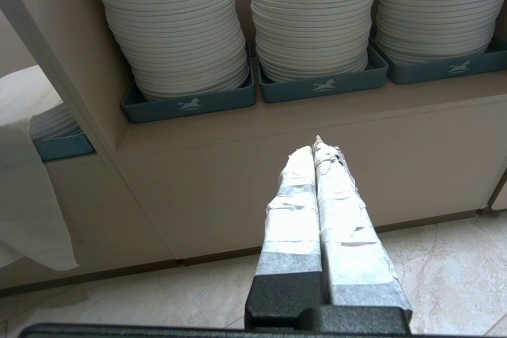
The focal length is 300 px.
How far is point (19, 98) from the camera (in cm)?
55.0
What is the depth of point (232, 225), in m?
0.704
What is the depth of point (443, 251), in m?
0.758
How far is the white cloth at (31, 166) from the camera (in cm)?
62.2
